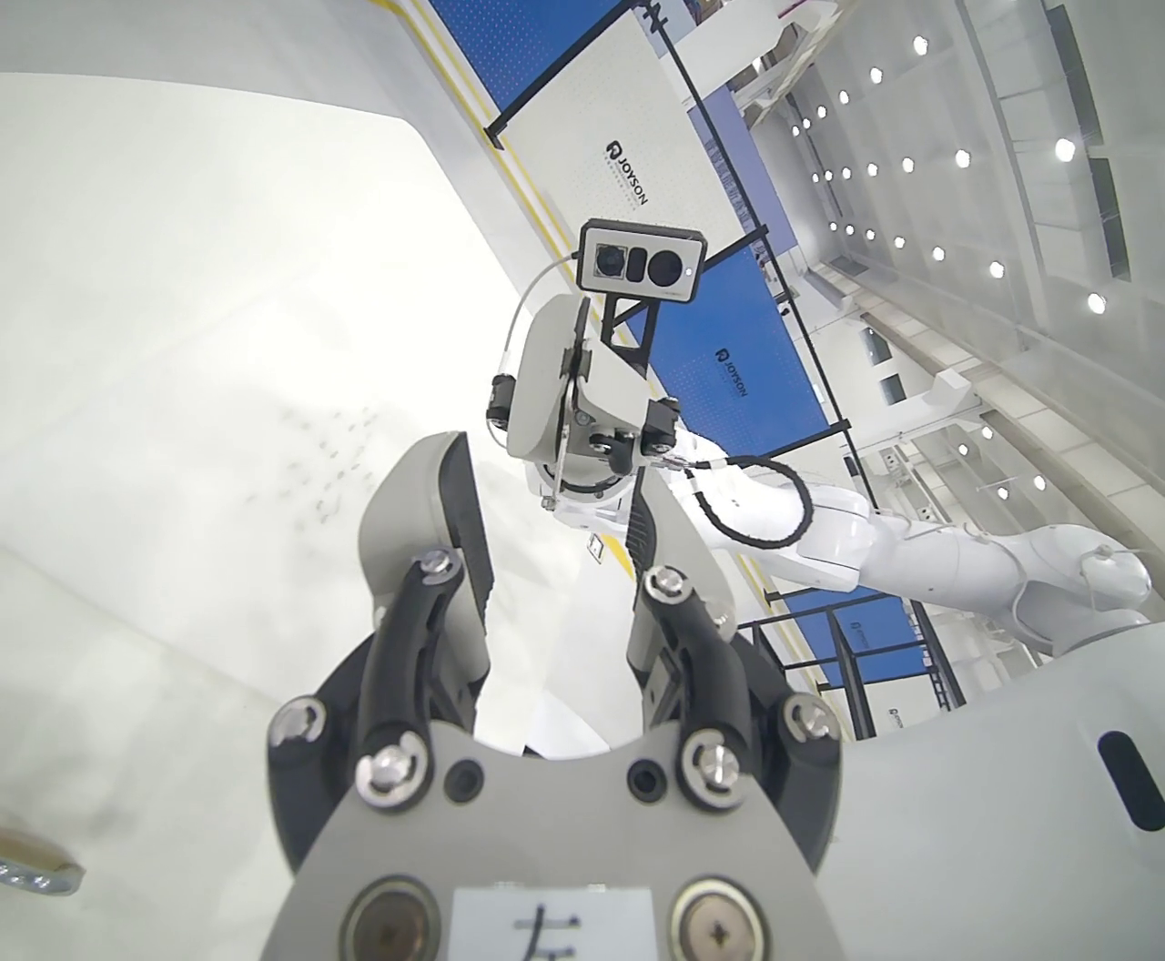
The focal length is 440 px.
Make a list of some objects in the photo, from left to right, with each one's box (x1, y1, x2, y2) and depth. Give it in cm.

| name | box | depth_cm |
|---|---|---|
| blue partition panel | [432, 0, 621, 110] | 236.4 |
| white partition panel | [506, 14, 743, 252] | 251.1 |
| blue partition panel | [651, 248, 827, 455] | 297.9 |
| blue partition panel | [689, 86, 796, 262] | 465.7 |

